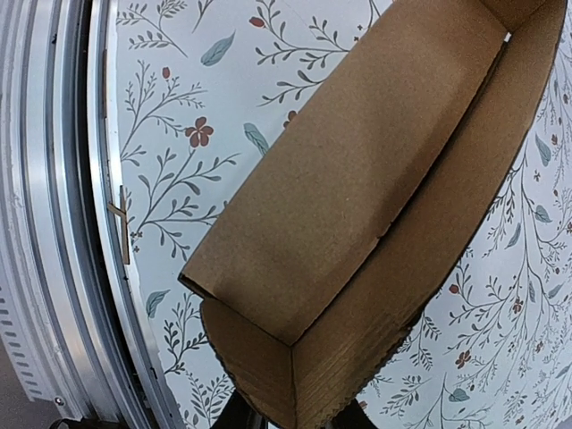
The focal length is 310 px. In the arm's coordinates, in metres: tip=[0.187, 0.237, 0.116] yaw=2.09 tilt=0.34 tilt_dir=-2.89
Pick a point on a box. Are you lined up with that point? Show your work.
Box: at (323, 261)
Where the gripper would land: (291, 370)
Offset right in the picture ~ 0.014 m
Offset up in the picture ~ 0.034 m
Picture right, in the arm's axes = (cos(yaw), sin(yaw)) = (cos(2.09), sin(2.09)) = (-0.496, 0.868)
Picture up, in the arm's axes = (-sin(yaw), cos(yaw)) = (-0.868, -0.496)
Move = offset right * picture right + offset up * picture up = 0.014 * (-0.496, 0.868) + 0.034 * (-0.868, -0.496) = (-0.036, -0.005) m
Target = tip + move = (0.187, 0.237) + (-0.036, -0.005) = (0.151, 0.232) m
Length of the move = sqrt((-0.036)**2 + (-0.005)**2) = 0.036 m
Lined up (within 0.02 m)? 0.036 >= 0.02, so no
